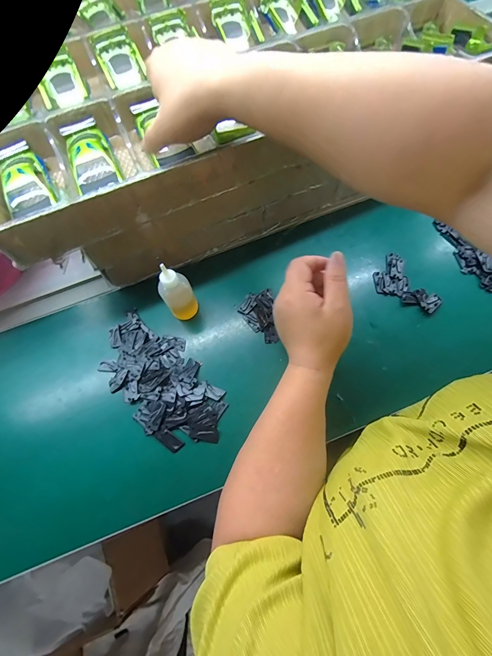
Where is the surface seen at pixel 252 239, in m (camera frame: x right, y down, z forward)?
(0.010, -0.135, 0.465)

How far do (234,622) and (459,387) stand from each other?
24.8 cm

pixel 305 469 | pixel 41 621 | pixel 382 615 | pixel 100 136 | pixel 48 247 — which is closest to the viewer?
pixel 382 615

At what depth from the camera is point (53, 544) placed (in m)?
0.338

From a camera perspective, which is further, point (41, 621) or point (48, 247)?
point (41, 621)

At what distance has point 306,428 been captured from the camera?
30.1 centimetres

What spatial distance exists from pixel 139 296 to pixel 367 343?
323 millimetres

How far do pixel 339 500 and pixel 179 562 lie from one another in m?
0.741

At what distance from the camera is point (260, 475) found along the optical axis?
0.296 m

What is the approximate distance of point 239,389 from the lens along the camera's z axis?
0.389 metres

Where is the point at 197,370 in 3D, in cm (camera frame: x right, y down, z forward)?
(-6.3, 5.5, 39.7)

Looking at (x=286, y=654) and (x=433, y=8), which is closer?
(x=286, y=654)

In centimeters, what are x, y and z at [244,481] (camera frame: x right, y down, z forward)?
(-0.2, 15.2, 30.3)

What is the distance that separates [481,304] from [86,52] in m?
0.616

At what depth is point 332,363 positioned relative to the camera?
30.6cm

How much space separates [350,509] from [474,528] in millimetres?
78

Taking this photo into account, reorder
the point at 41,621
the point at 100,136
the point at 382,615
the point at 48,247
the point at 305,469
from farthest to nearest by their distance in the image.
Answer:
1. the point at 41,621
2. the point at 100,136
3. the point at 48,247
4. the point at 305,469
5. the point at 382,615

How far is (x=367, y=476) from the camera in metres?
0.233

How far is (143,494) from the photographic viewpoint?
359 millimetres

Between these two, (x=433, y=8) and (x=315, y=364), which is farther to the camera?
(x=433, y=8)

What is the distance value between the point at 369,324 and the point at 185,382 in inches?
9.97

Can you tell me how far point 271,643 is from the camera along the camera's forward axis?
175 millimetres

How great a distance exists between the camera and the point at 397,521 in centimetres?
19.6
